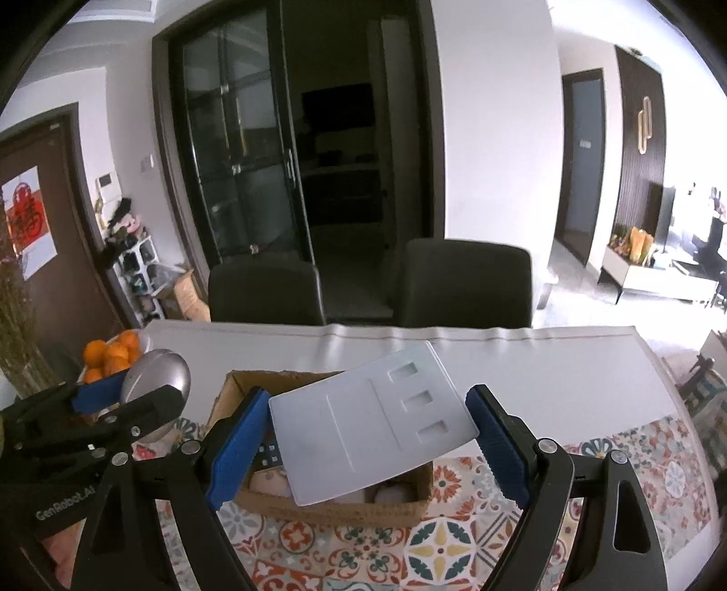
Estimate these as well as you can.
Let me know the depth of point (301, 98). No need to be exact. Tell me briefly.
Answer: It's 218 centimetres away.
Let me know the depth of point (231, 281). No need to be exact. Tell me briefly.
Answer: It's 69 centimetres away.
Let me know the depth of point (428, 428). No need to be exact. Tell me briefly.
Answer: It's 10 centimetres away.
Let me know the depth of point (304, 141). No need to be exact. Tell me briefly.
Answer: It's 248 centimetres away.
Let me know the depth of point (199, 221). No need to be exact. Tell me briefly.
Answer: It's 149 centimetres away.
